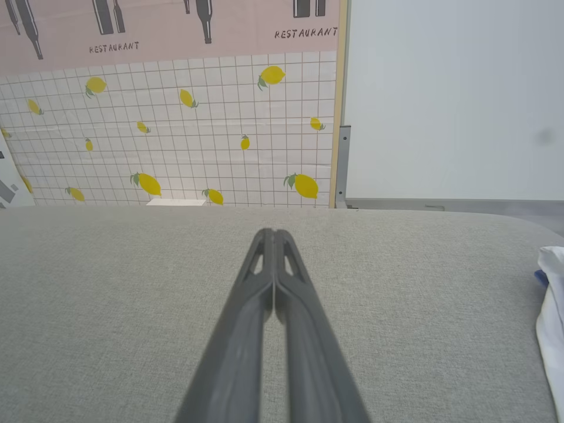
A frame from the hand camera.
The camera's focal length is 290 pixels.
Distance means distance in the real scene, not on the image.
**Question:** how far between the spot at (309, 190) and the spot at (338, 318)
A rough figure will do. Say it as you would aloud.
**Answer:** Seventy-five centimetres

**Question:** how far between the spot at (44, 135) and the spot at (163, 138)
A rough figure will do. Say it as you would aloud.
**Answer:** Forty-eight centimetres

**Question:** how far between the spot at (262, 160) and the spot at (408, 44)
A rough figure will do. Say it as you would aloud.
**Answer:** Fifty-eight centimetres

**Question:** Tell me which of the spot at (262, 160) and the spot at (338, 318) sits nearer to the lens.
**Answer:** The spot at (338, 318)

